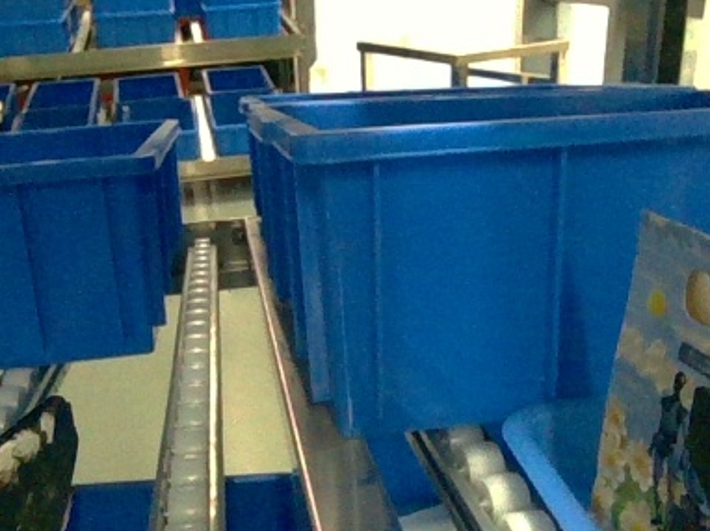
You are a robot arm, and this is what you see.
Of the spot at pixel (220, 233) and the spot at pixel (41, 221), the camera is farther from the spot at pixel (220, 233).
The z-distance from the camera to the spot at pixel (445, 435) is 47.4 cm.
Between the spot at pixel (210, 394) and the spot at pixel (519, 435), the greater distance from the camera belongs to the spot at pixel (210, 394).
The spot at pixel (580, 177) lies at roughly 39.5 cm from the camera.
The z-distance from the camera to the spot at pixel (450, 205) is 38.6 cm.
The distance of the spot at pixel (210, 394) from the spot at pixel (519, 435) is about 26.6 cm.
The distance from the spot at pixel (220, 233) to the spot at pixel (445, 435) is 63.9 cm.
